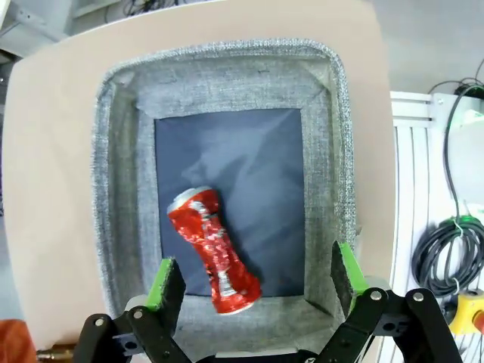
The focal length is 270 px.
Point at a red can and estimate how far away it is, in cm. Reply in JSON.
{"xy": [215, 251], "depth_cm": 24.8}
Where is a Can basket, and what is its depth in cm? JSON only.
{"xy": [105, 189], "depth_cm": 23.4}
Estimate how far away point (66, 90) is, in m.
0.32
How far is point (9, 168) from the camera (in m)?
0.34
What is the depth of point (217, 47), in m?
0.20
